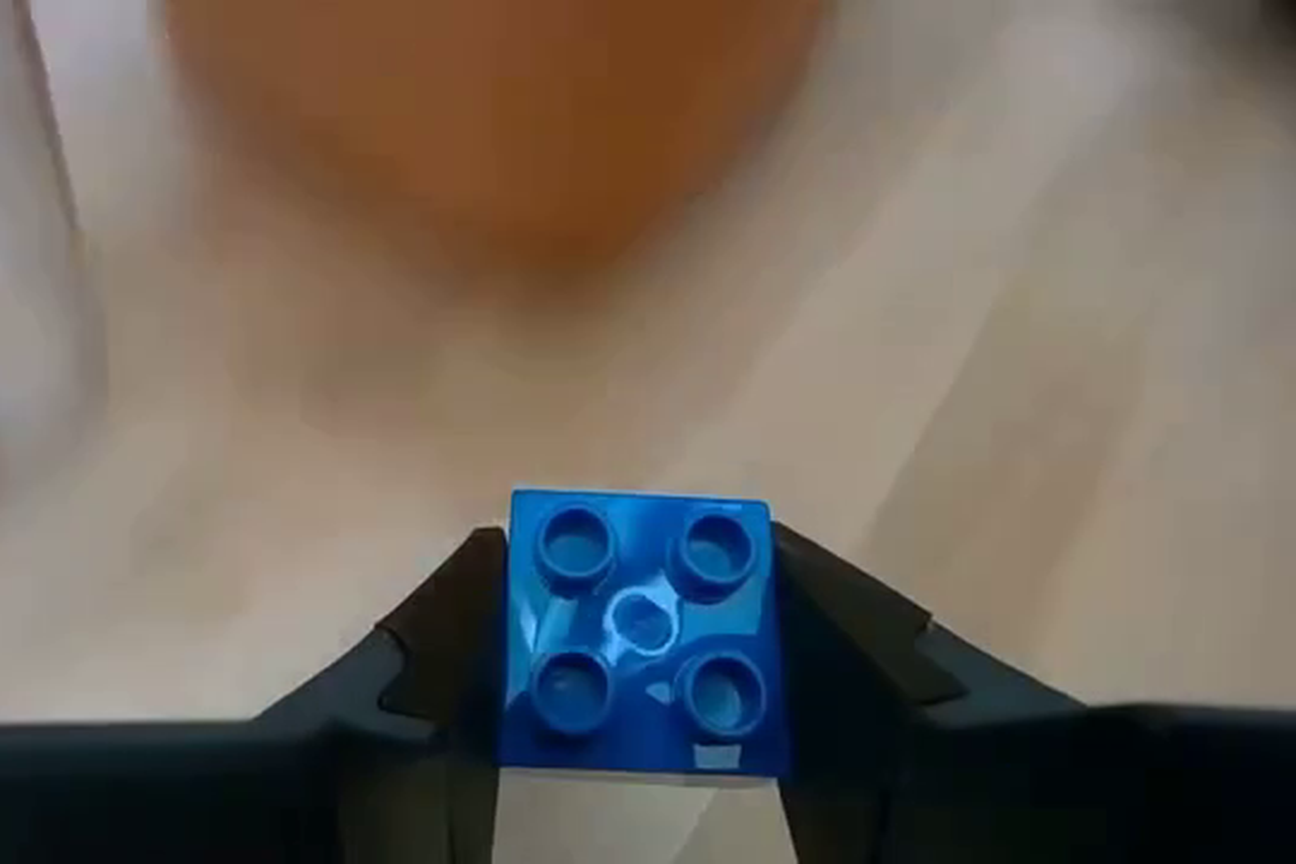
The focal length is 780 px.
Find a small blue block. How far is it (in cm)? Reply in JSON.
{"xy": [644, 692], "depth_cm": 8.3}
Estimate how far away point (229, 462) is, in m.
0.157
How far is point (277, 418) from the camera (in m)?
0.164
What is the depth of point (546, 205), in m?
0.185
